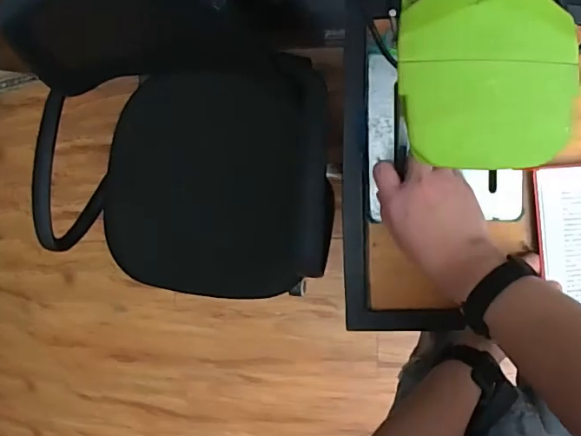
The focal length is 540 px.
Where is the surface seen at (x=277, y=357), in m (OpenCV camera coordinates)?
(-0.050, 0.413, 1.584)

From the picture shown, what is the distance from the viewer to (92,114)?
5.634ft

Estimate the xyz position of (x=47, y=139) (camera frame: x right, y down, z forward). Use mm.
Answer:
(-486, -159, 961)

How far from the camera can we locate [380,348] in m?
1.509

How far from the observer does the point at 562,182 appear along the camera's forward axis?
0.538 m

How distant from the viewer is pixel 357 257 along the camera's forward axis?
2.052ft

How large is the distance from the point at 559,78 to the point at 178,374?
162.0 cm

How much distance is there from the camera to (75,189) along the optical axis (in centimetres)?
175.1

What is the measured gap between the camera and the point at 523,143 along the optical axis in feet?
0.643

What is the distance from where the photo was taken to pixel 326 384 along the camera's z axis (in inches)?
61.78

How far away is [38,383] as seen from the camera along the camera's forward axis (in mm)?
1790

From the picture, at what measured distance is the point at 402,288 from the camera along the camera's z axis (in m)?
0.609

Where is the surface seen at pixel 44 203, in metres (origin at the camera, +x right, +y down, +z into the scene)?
(-0.492, -0.041, 0.970)
